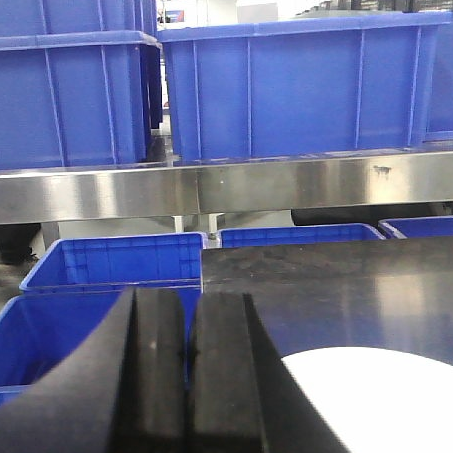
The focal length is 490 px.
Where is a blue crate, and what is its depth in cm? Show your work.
Position in the image: (300, 86)
Opposite edges: (169, 96), (431, 77)
Apparent size = sqrt((431 - 169)^2 + (96 - 77)^2) = 263 px
True size: about 31.3 cm
Depth = focal length * true size / apparent size = 490 * 31.3 / 263 = 58.3 cm
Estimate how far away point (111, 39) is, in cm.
56.2
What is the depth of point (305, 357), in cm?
34.8
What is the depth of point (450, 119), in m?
0.69
